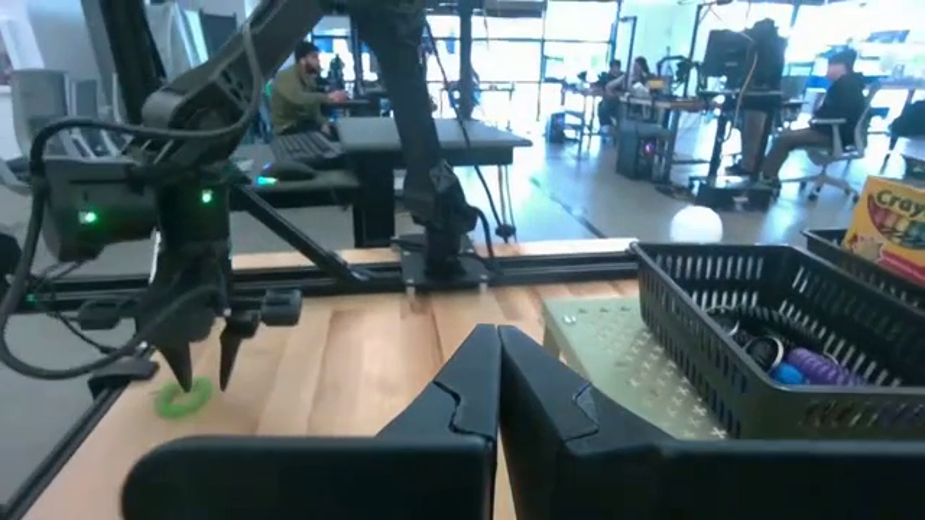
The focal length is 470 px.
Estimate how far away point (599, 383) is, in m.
0.25
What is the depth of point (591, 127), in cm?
539.5
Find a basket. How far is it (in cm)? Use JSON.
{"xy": [695, 276], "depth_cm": 31.0}
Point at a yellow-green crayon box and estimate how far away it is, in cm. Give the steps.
Pixel: (885, 239)
Endpoints: (882, 266), (911, 187)
Size in the image = √((911 − 882)² + (266 − 187)²) = 84 px
Real size ≈ 4.9 cm
Depth = focal length × real size ÷ size in the image = 470 × 4.9 ÷ 84 = 27.4 cm
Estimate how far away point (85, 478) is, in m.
0.38
